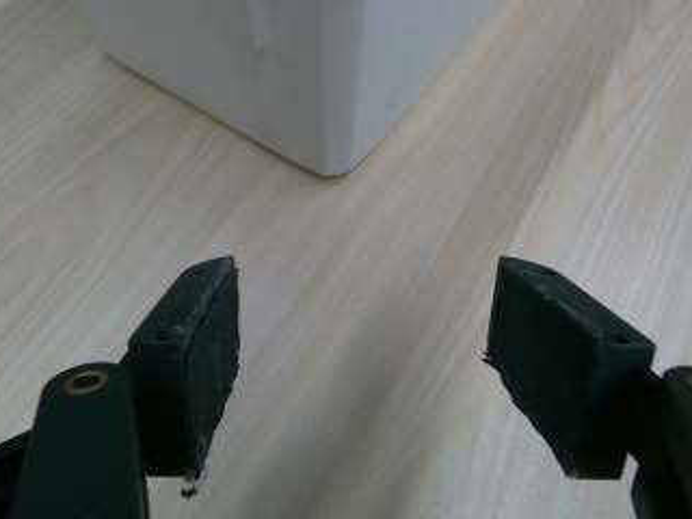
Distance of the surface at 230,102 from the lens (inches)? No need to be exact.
Roughly 8 inches from the viewpoint.

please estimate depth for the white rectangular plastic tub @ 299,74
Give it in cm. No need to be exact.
16 centimeters or so.

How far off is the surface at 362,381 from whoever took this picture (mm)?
The depth is 170 millimeters.

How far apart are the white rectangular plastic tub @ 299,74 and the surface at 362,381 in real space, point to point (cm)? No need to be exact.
Around 11 centimeters, point to point.

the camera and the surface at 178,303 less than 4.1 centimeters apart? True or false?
False.

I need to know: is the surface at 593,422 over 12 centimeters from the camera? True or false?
False.

